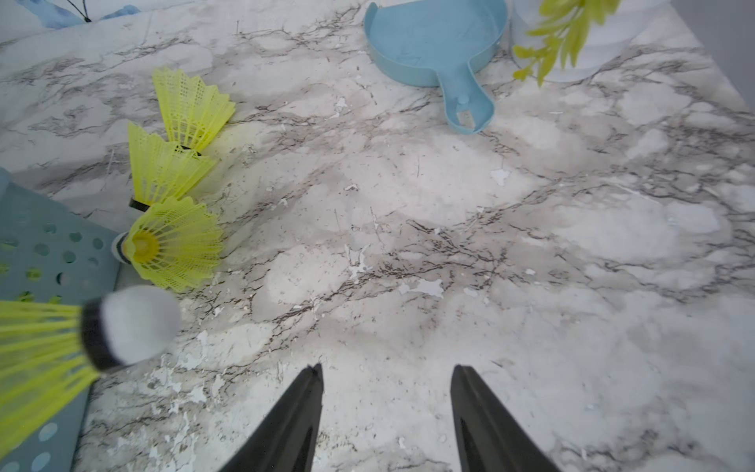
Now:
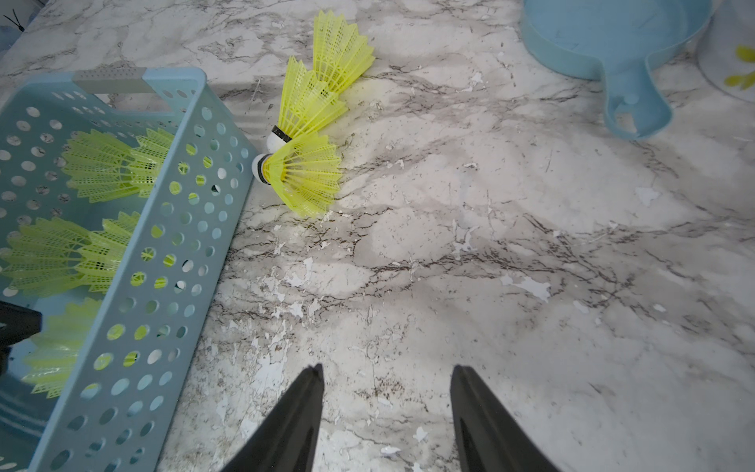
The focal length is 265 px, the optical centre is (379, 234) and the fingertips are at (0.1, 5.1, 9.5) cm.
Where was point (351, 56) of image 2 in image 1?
[205, 107]
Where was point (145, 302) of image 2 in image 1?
out of view
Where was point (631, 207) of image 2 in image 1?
[490, 190]
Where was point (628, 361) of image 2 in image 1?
[517, 328]
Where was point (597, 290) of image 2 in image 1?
[480, 272]
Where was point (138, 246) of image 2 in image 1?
out of view
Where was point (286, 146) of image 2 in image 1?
[145, 218]
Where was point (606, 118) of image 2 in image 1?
[448, 120]
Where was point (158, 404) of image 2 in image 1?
out of view
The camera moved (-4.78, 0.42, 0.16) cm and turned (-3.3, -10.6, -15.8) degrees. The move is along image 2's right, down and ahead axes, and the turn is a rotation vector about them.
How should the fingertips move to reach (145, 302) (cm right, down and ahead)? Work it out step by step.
Same point in image 1: out of view, so can't triangulate
Depth ≈ 16.7 cm
Right of the camera ≈ -14.8 cm
Down from the camera ≈ 4.0 cm
Offset = (right, down, depth) − fingertips = (-14.8, 4.0, 16.7) − (0.1, 5.1, 9.5) = (-14.9, -1.1, 7.2) cm
Is that point where the fingertips would close? no
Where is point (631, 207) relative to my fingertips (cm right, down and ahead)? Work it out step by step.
Same point in image 1: (490, 190)
Lens distortion: small
With the camera's turn undone = (490, 190) rotated by (3.3, 10.6, 15.8) degrees = (565, 212)
Parallax in x = 565 − 631 = -66 px
Pixels from centre = 565 − 379 = 186 px
Depth = (focal length × move right − pixels from centre × move ahead) / parallax = (265 × (-4.78) − 186 × 0.16) / (-66) = (-1266.7 − 29.76) / (-66) = -1296.46 / (-66) = 19.6 cm
Right of the camera = (x − centre x) × depth / focal length = (631 − 379) × 19.6 / 265 = 18.6 cm
Down from the camera = (y − centre y) × depth / focal length = (207 − 234) × 19.6 / 265 = -2.0 cm
Offset = (right, down, depth) − fingertips = (18.6, -2.0, 19.6) − (0.1, 5.1, 9.5) = (18.5, -7.1, 10.1) cm
Is that point where the fingertips would close? no
